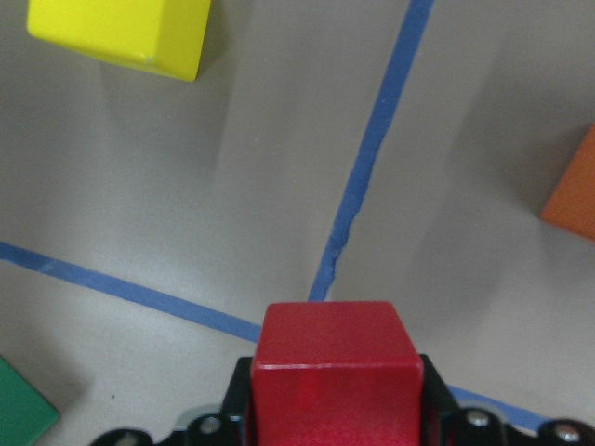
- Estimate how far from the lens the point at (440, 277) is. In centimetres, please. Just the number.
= 20.5
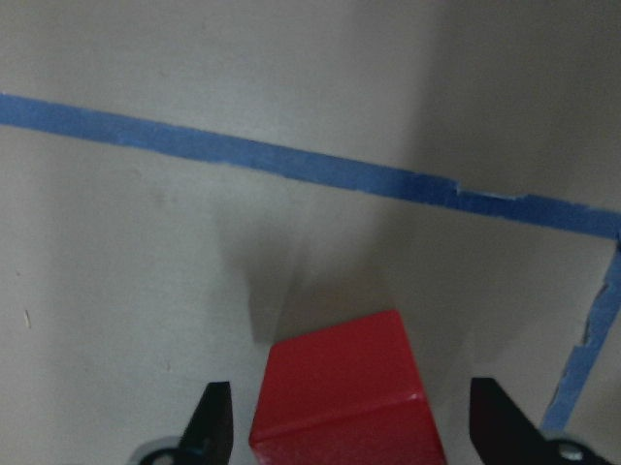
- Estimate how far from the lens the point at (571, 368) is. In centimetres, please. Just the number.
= 16.5
